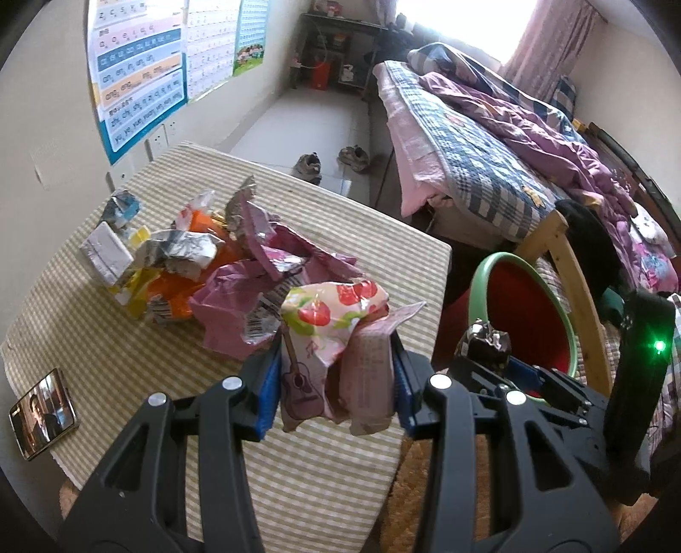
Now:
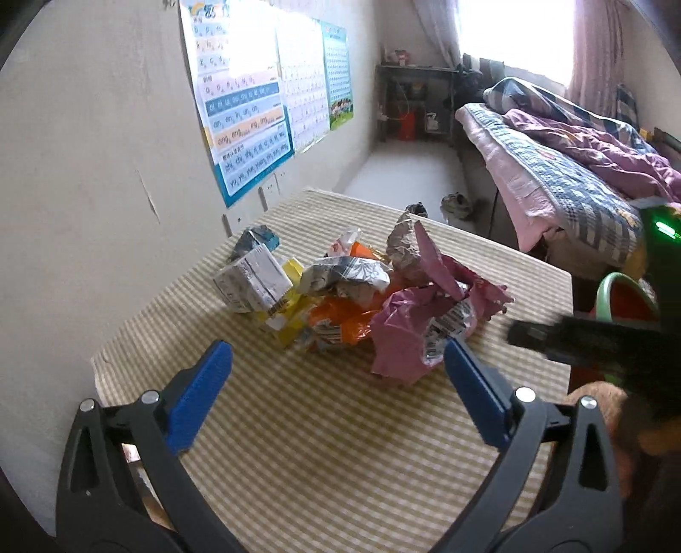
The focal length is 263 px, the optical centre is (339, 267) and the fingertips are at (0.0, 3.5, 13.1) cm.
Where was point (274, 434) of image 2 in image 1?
[132, 405]
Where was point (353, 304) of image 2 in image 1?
[183, 279]
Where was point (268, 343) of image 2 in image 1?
[124, 316]
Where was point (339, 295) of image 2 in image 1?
[167, 270]
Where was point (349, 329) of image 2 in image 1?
[177, 304]
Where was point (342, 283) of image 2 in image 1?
[168, 259]
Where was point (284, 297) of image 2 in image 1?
[128, 271]
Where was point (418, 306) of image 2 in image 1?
[248, 280]
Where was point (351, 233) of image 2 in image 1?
[204, 196]
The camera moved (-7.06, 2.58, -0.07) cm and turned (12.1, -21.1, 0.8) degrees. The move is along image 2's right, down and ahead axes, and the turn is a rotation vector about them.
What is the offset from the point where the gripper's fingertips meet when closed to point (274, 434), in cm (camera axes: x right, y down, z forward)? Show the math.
Same point in image 1: (132, 405)
Lens distortion: too large to triangulate
Estimated depth ≈ 20.0 cm
Right of the camera ≈ -5.9 cm
Down from the camera ≈ 15.4 cm
Offset = (right, down, depth) - fingertips = (-5.9, 15.4, 20.0) - (0.0, 3.5, 13.1) = (-5.9, 11.9, 6.9) cm
Between the fingers? no
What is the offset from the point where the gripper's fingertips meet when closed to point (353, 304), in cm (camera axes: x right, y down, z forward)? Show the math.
Same point in image 1: (183, 279)
Lens distortion: too large to triangulate
Estimated depth ≈ 23.7 cm
Right of the camera = (x - centre x) × depth / focal length = (353 - 339) × 23.7 / 263 = 1.3 cm
Down from the camera = (y - centre y) × depth / focal length = (304 - 267) × 23.7 / 263 = 3.3 cm
Offset = (right, down, depth) - fingertips = (1.3, 3.3, 23.7) - (0.0, 3.5, 13.1) = (1.3, -0.2, 10.6) cm
Between the fingers? no
